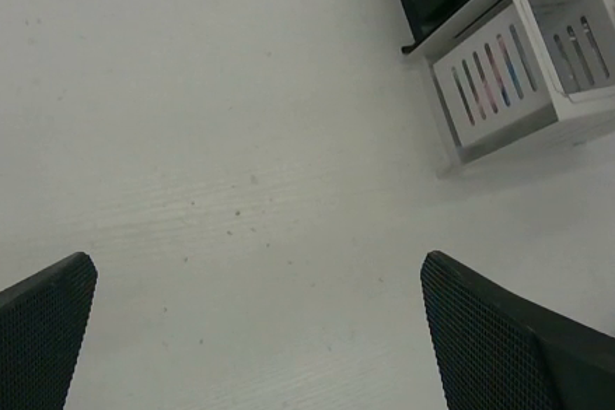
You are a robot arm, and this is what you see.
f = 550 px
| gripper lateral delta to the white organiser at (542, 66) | 0.178m to the right |
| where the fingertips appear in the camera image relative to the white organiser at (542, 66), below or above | below |
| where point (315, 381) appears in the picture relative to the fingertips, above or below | below |
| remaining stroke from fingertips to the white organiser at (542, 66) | 0.216m |
